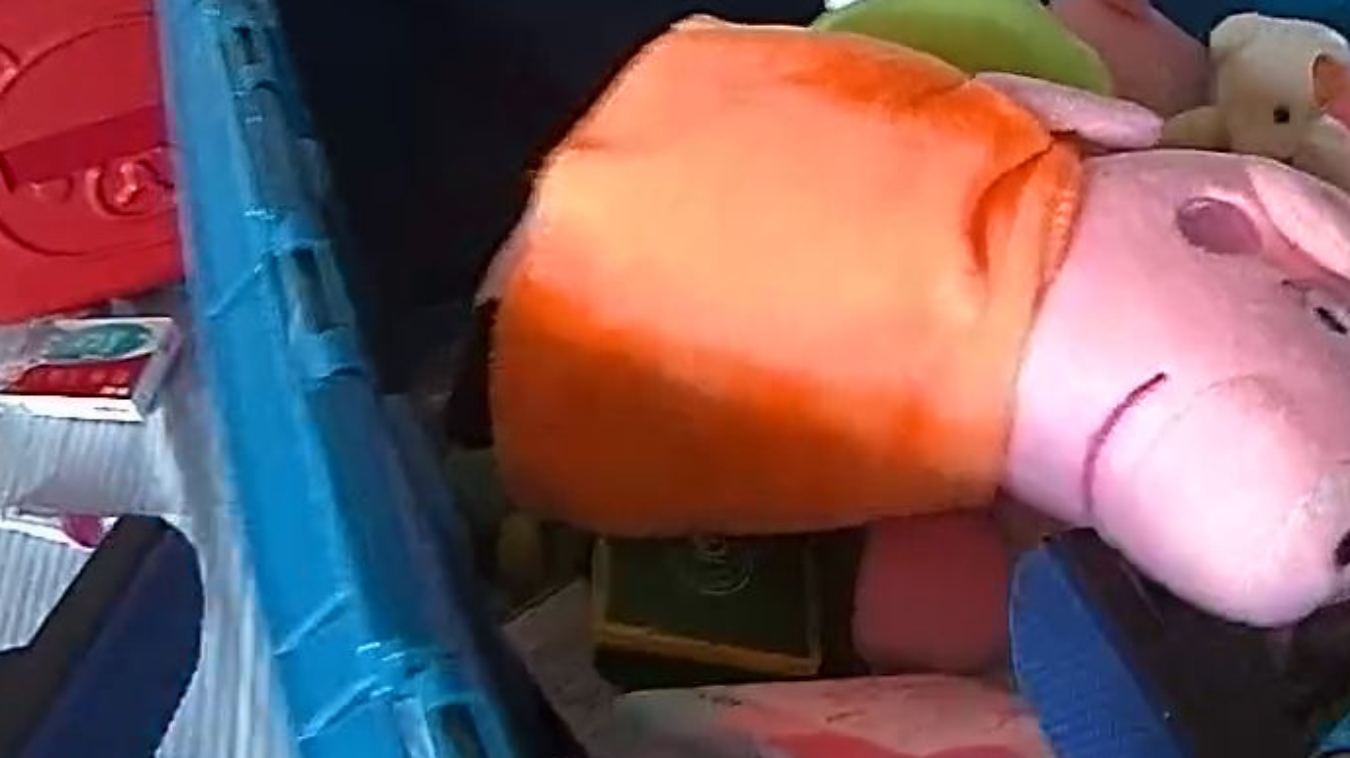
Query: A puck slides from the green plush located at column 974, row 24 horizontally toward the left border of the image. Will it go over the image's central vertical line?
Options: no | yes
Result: yes
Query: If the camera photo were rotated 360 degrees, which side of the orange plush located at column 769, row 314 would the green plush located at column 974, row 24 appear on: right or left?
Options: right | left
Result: right
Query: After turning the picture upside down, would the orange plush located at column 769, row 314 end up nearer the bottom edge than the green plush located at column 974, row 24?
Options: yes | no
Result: no
